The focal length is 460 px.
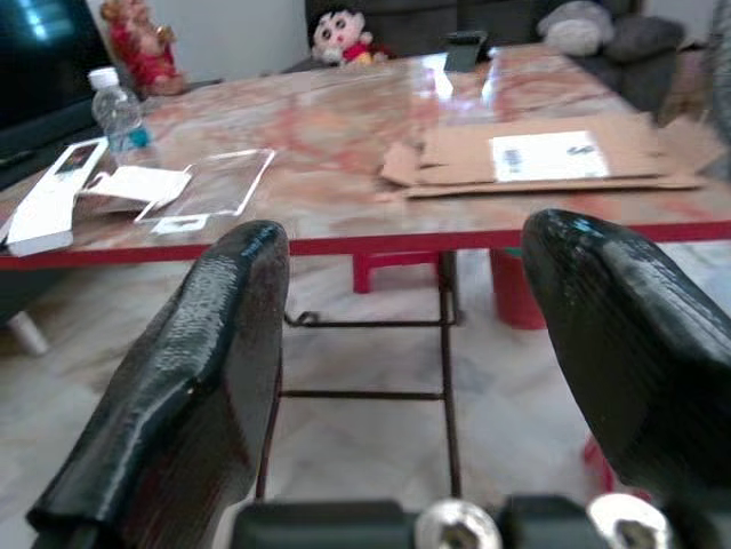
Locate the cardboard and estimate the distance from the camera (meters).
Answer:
(547, 159), 0.471 meters

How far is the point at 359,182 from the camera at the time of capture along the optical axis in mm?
513

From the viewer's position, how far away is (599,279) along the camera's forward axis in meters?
0.068

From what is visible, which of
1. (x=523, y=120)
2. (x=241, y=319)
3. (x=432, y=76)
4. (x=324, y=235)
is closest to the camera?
(x=241, y=319)

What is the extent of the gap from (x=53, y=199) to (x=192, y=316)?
0.550 m

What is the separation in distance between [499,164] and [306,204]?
0.667 ft

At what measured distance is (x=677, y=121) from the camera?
0.498 meters

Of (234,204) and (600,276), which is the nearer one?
(600,276)

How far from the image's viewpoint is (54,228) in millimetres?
464

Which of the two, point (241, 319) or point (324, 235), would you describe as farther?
point (324, 235)

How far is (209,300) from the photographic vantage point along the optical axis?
0.209 ft

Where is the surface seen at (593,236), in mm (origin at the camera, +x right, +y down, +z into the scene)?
(37, -5, 73)

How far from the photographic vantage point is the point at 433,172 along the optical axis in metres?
0.485

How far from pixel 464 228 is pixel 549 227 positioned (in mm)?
319

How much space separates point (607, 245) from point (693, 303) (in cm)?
1.5

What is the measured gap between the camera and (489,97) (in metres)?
0.742

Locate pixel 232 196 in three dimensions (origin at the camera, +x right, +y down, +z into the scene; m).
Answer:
(-0.143, -0.080, 0.525)

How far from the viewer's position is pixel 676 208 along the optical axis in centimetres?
38.8
